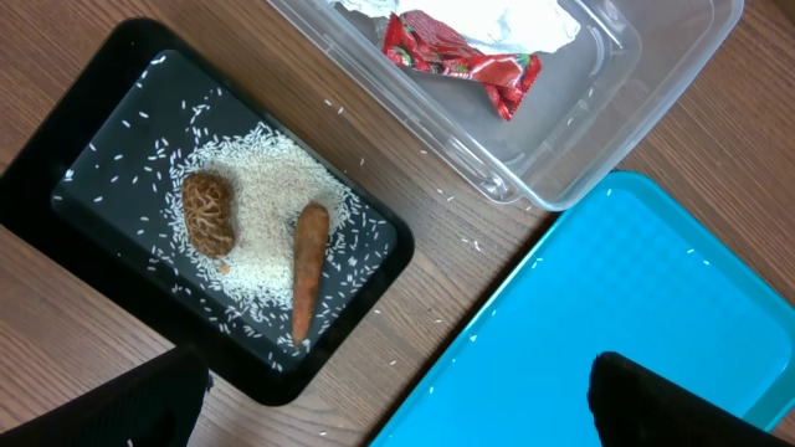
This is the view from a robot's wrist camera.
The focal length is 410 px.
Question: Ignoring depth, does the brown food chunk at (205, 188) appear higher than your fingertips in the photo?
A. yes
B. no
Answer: A. yes

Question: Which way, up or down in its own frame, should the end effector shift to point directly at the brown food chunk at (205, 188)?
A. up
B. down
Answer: B. down

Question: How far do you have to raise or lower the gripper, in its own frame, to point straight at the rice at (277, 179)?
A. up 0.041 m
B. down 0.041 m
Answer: B. down 0.041 m

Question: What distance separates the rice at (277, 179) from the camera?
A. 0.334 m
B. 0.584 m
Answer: A. 0.334 m

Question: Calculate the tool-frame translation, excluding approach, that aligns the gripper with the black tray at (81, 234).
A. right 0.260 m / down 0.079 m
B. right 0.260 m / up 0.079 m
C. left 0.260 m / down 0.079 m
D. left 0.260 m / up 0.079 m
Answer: C. left 0.260 m / down 0.079 m

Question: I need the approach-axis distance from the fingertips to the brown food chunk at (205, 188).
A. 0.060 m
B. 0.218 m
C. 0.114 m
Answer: B. 0.218 m

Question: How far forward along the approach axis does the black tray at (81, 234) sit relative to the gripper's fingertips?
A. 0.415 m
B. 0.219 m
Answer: B. 0.219 m

